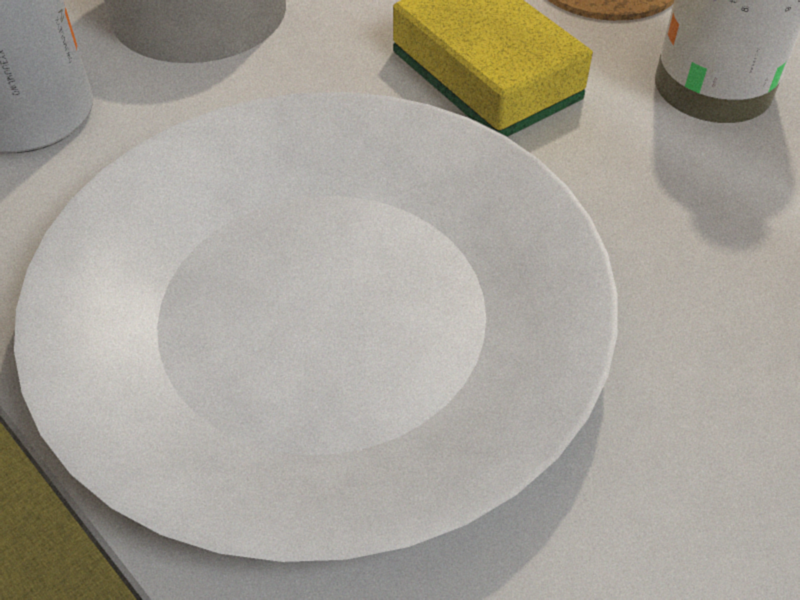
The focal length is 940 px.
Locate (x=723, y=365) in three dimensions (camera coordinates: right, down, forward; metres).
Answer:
(0.131, 0.026, 0.381)

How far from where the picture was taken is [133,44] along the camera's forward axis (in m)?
0.506

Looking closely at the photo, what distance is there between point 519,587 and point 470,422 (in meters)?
0.063

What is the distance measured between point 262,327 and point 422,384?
0.233 ft

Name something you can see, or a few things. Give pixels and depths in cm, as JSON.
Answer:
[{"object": "sponge", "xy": [493, 58], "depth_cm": 45.7}]

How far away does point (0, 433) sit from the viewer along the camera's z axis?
4.698 ft

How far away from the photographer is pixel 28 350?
0.356 m

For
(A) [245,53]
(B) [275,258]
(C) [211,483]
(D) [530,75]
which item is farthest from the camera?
(A) [245,53]

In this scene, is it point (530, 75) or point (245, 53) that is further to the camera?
point (245, 53)

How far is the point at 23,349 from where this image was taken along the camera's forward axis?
1.166 ft

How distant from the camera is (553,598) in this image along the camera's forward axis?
0.320 m

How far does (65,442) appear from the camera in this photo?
331mm

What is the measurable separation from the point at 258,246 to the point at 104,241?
0.213 feet

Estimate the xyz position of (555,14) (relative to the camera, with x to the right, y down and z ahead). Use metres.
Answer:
(0.088, -0.161, 0.533)

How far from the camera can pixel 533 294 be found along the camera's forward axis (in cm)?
39.0

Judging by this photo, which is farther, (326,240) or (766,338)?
(326,240)

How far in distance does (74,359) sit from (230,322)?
6.3 centimetres

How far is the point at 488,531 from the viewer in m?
0.335
